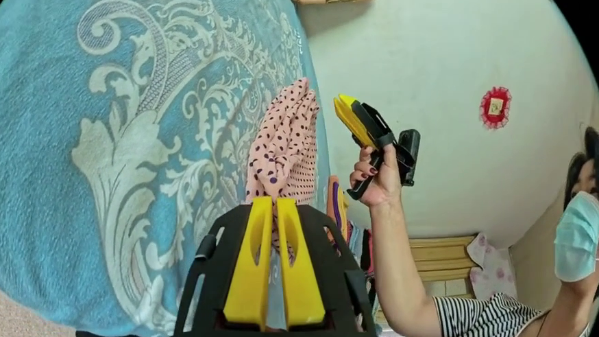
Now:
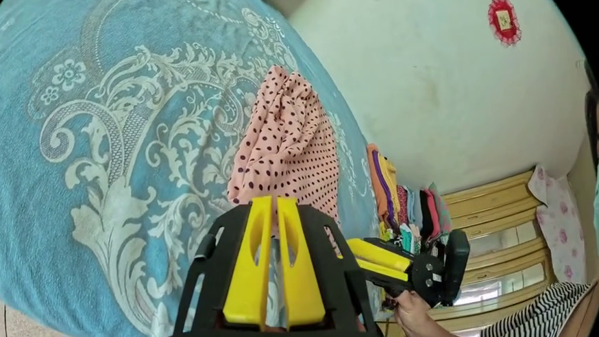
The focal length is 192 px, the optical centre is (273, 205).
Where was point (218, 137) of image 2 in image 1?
[240, 118]
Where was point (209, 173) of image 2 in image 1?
[227, 149]
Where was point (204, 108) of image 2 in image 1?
[237, 85]
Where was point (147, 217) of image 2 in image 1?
[164, 168]
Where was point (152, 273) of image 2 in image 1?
[155, 237]
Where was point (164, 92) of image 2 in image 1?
[213, 50]
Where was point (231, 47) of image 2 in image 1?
[267, 42]
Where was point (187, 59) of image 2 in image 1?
[236, 33]
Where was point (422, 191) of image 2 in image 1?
[366, 230]
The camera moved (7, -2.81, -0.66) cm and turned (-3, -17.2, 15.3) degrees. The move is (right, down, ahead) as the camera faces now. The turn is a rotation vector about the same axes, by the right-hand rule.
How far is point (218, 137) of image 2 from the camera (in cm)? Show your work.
Match in image 1: (240, 118)
Lens distortion: small
Without the rotation = (240, 118) rotated by (3, 17.2, -15.3) degrees = (274, 112)
Disparity in x = 274 - 218 = 56 px
Pixels from centre = 274 - 273 = 1 px
Depth = (focal length * move right - pixels from centre * move ahead) / disparity = (192 * 7 - 1 * (-0.66)) / 56 = (1344 - (-0.66)) / 56 = 1344.66 / 56 = 24.0 cm
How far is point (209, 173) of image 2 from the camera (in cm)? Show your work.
Match in image 1: (227, 149)
Lens distortion: small
Without the rotation = (227, 149) rotated by (3, 17.2, -15.3) degrees = (270, 147)
Disparity in x = 270 - 209 = 61 px
Pixels from centre = 270 - 273 = -3 px
Depth = (focal length * move right - pixels from centre * move ahead) / disparity = (192 * 7 - (-3) * (-0.66)) / 61 = (1344 - 1.98) / 61 = 1342.02 / 61 = 22.0 cm
